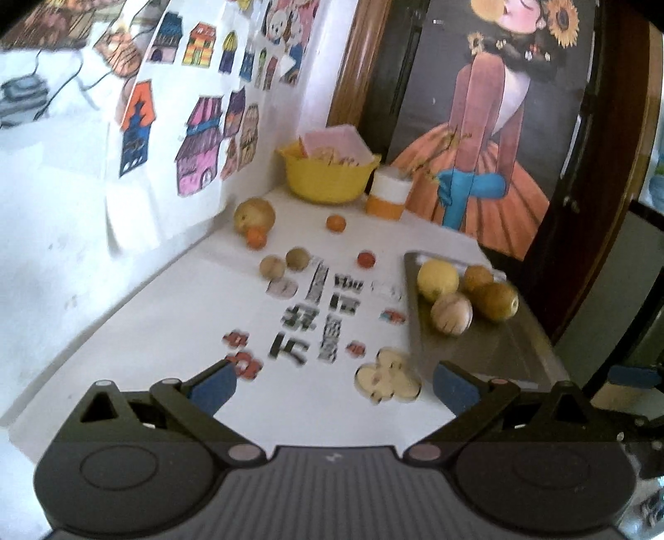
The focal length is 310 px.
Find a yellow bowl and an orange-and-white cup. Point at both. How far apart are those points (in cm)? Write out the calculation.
Yellow bowl: pixel (314, 180), depth ≈ 55.4 cm
Orange-and-white cup: pixel (390, 188), depth ≈ 57.8 cm
Difference across the image ≈ 14.8 cm
Depth difference = 57.8 - 55.4 = 2.4 cm
Total distance = √(difference across the image² + depth difference²) = √(14.8² + 2.4²) = 15.0 cm
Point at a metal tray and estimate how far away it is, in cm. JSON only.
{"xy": [515, 349], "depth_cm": 33.1}
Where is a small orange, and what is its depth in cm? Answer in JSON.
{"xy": [257, 235], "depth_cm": 38.5}
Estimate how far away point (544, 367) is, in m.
0.305
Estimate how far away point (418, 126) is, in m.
0.813
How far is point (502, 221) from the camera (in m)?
0.916
